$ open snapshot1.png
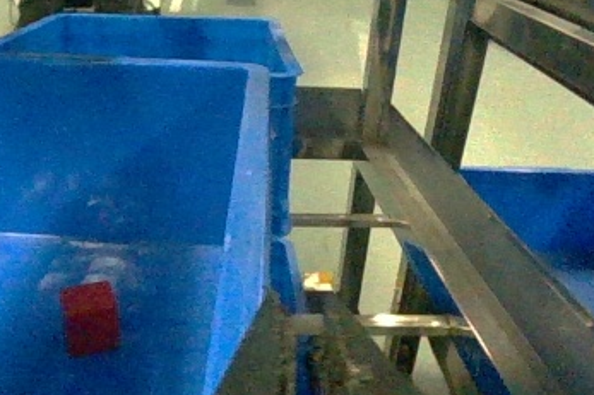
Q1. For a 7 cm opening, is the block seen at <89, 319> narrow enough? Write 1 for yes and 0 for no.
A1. 1

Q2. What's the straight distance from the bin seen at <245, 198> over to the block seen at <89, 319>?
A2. 21.3 cm

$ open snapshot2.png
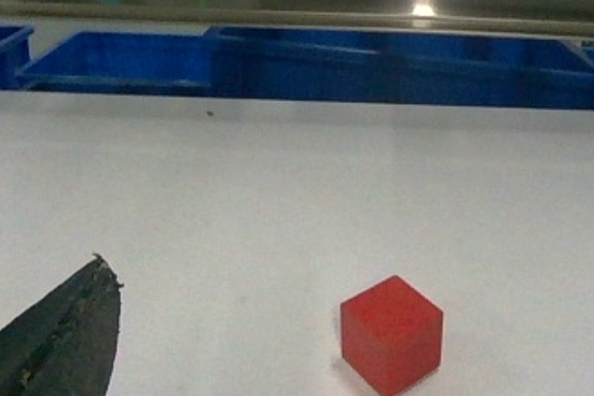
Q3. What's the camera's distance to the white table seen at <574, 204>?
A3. 47.5 cm

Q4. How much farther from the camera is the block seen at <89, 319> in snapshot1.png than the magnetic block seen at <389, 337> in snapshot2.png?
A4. 15.1 cm

